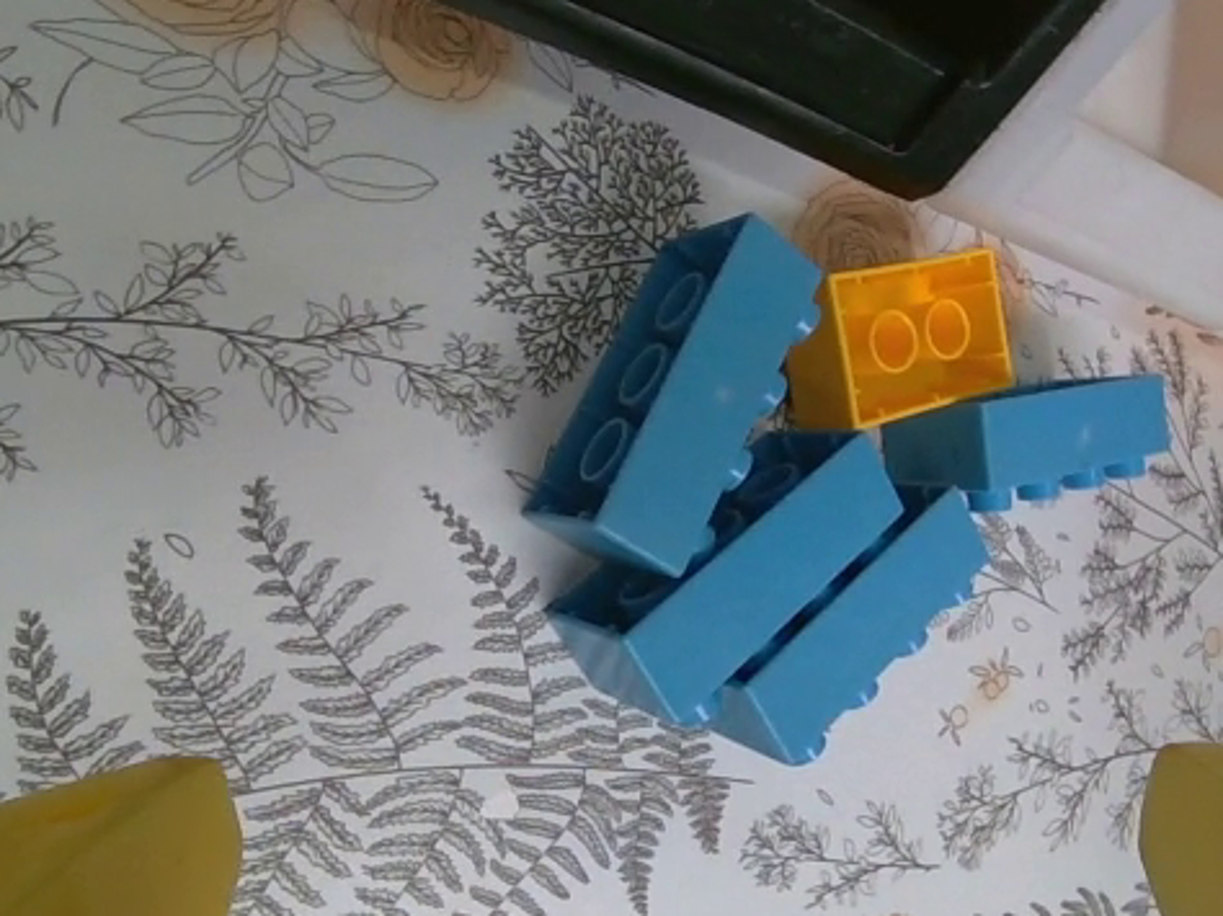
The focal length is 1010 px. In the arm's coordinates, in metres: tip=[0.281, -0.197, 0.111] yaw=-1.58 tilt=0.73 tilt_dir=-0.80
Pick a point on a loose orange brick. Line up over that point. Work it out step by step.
Loose orange brick: at (917, 334)
Spot straight below the gripper: (386, 648)
Gap right in the picture ≈ 0.105 m
Gap up in the picture ≈ 0.058 m
Picture right, in the arm's axes = (cos(yaw), sin(yaw)) = (cos(-1.58), sin(-1.58)) = (-0.009, -1.000)
Picture up, in the arm's axes = (-sin(yaw), cos(yaw)) = (1.000, -0.009)
Move = gap right * picture right + gap up * picture up = 0.105 * (-0.009, -1.000) + 0.058 * (1.000, -0.009) = (0.057, -0.106) m
Goal = tip + move = (0.281, -0.197) + (0.057, -0.106) = (0.338, -0.303) m
Length of the move = sqrt(0.057^2 + (-0.106)^2) = 0.120 m
Lined up before the move (within 0.02 m)? 0.120 >= 0.02, so no
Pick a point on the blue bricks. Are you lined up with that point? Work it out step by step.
Blue bricks: at (752, 545)
Spot straight below the gripper: (386, 648)
Gap right in the picture ≈ 0.055 m
Gap up in the picture ≈ 0.017 m
Picture right, in the arm's axes = (cos(yaw), sin(yaw)) = (cos(-1.58), sin(-1.58)) = (-0.009, -1.000)
Picture up, in the arm's axes = (-sin(yaw), cos(yaw)) = (1.000, -0.009)
Move = gap right * picture right + gap up * picture up = 0.055 * (-0.009, -1.000) + 0.017 * (1.000, -0.009) = (0.017, -0.055) m
Goal = tip + move = (0.281, -0.197) + (0.017, -0.055) = (0.298, -0.252) m
Length of the move = sqrt(0.017^2 + (-0.055)^2) = 0.058 m
Lined up (within 0.02 m)? 0.058 >= 0.02, so no
